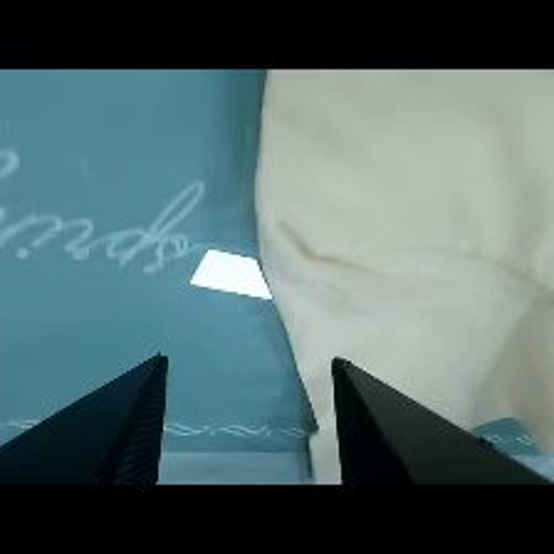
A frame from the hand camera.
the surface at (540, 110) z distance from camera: 10 inches
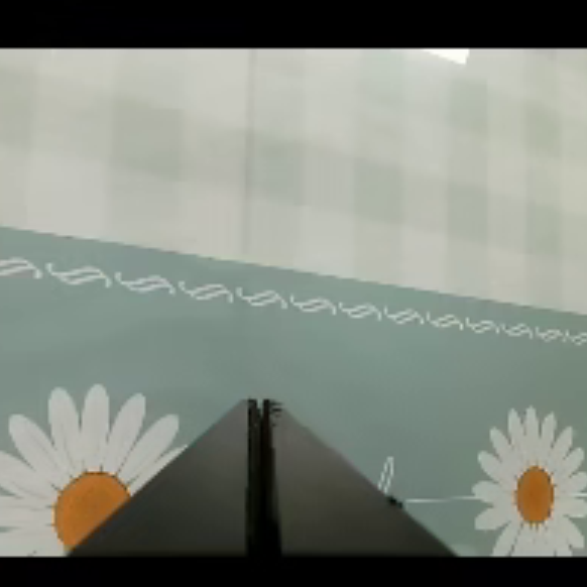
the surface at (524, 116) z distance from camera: 22 inches
